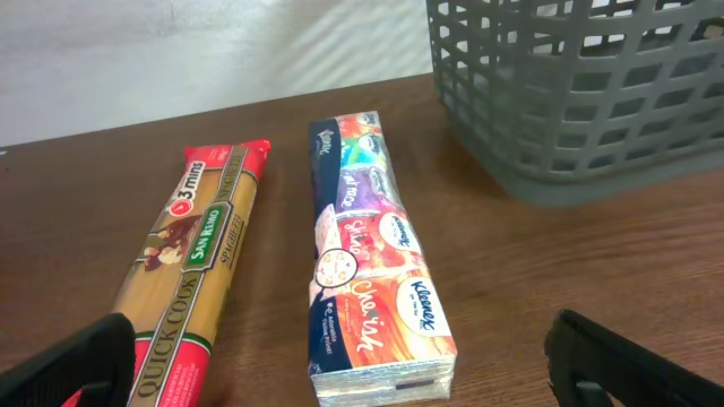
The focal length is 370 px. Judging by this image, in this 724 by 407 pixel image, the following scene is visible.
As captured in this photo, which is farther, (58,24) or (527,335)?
(58,24)

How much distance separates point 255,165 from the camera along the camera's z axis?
0.375m

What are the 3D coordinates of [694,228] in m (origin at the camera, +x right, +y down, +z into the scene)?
(0.261, 0.019, 0.286)

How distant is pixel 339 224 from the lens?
0.806ft

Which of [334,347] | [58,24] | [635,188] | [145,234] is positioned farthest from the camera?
[58,24]

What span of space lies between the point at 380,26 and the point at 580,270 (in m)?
0.429

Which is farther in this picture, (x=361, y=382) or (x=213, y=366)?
(x=213, y=366)

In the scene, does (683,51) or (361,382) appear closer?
(361,382)

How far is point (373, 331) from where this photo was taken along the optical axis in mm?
187

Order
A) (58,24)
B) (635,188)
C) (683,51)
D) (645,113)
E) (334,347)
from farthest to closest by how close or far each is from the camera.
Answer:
(58,24) → (635,188) → (645,113) → (683,51) → (334,347)

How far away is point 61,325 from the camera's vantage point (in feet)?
0.922

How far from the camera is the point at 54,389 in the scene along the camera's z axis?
0.222 feet

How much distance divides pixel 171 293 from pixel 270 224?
0.114 m

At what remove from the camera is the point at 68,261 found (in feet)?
1.099

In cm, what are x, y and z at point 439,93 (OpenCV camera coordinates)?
(8.8, -12.7, 41.9)

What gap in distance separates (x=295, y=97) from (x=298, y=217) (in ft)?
0.931

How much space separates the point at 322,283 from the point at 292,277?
0.292 feet

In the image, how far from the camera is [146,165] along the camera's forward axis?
1.502 ft

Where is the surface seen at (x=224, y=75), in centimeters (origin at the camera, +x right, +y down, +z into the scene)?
(-20.3, -19.0, 53.7)

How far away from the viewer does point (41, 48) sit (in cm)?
47.7

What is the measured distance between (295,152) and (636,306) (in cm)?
35.7

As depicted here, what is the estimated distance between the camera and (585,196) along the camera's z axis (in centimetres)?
31.3

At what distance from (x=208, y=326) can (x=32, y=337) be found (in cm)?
15.7
